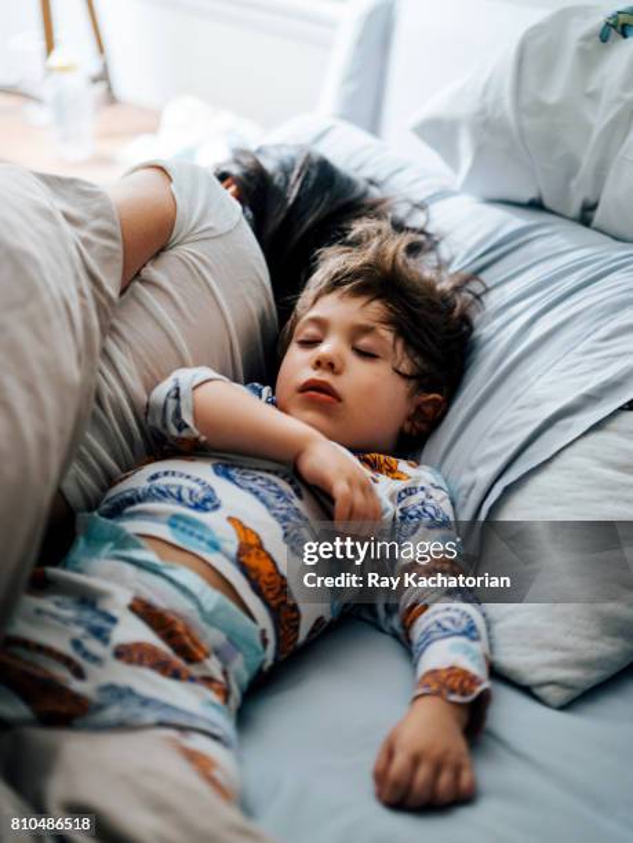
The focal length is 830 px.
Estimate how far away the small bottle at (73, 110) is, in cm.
236.7
